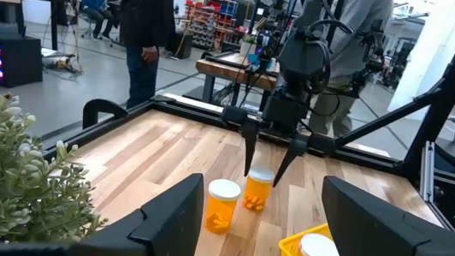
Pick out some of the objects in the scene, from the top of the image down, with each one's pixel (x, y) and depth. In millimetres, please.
1. black office chair: [88, 32]; 4987 mm
2. black computer tower: [184, 52]; 4782 mm
3. wooden workbench: [212, 70]; 1650 mm
4. orange pill bottle: [224, 193]; 373 mm

